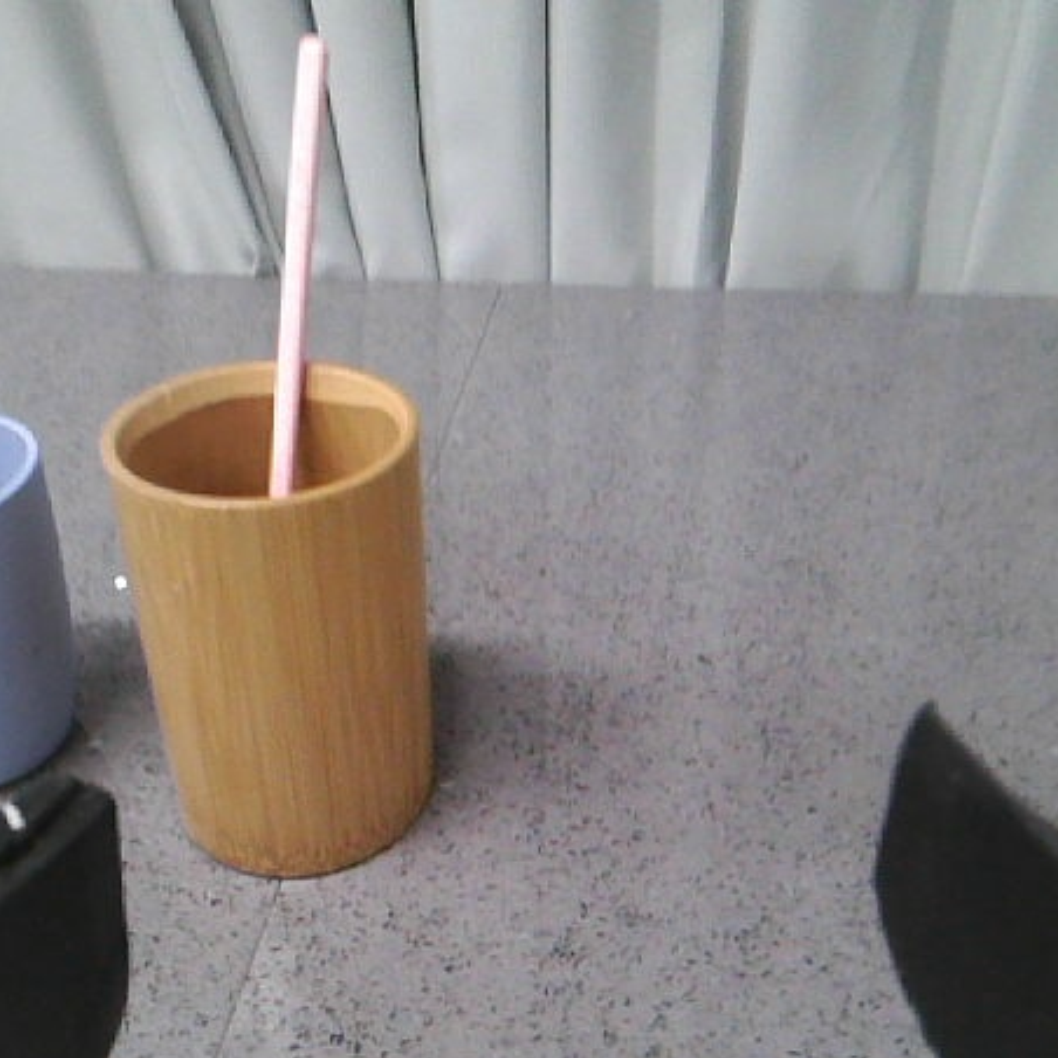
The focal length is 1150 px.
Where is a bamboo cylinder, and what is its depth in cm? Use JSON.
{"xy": [282, 607], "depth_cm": 28.2}
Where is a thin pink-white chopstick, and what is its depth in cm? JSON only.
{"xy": [314, 52], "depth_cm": 31.6}
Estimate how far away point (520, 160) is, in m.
0.69
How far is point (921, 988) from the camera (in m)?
0.11
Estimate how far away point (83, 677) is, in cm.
41.7
